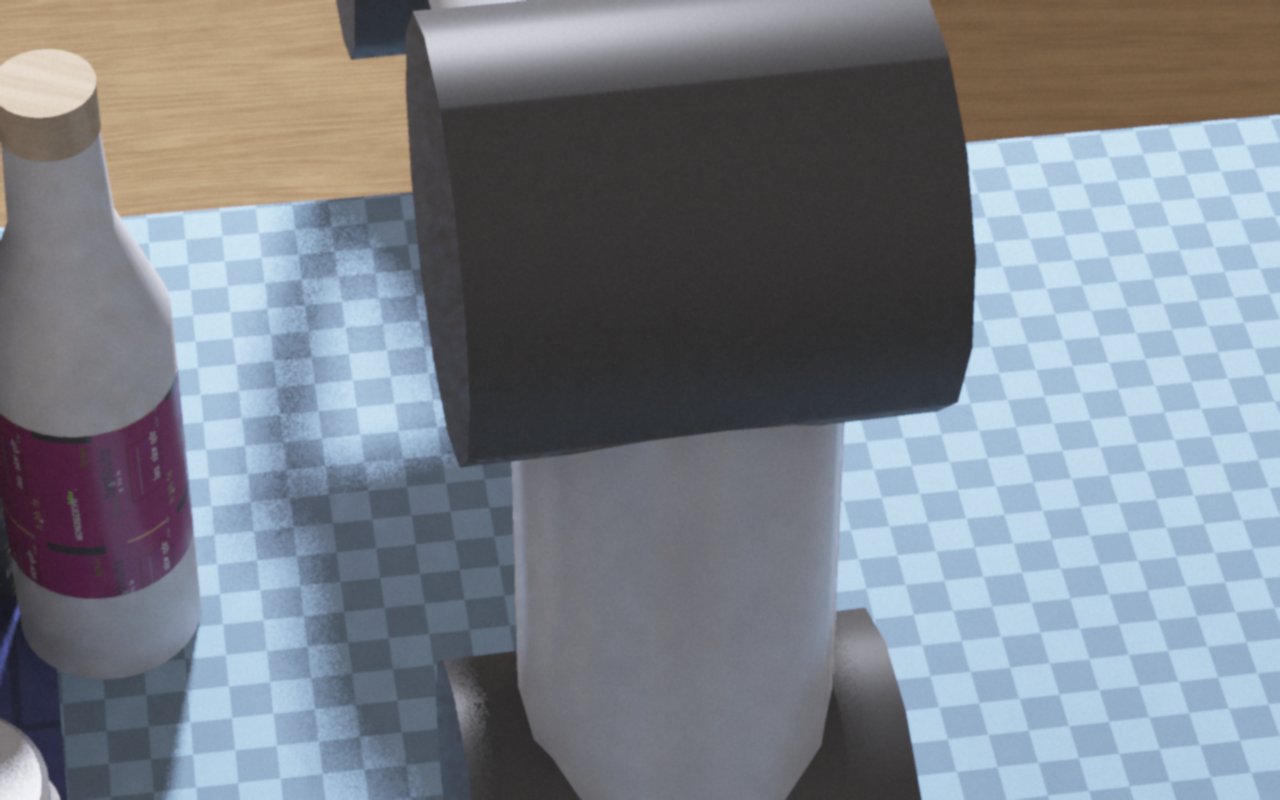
Depth estimate for the point at (411, 760), please. Round it.
=> ~1.15 m.
Please report the distance between the lens and the point at (891, 326). Round it.
=> ~0.81 m.
Between the point at (648, 11) and the bottle at pixel (86, 395), how far is it? Round it.
=> ~0.33 m.
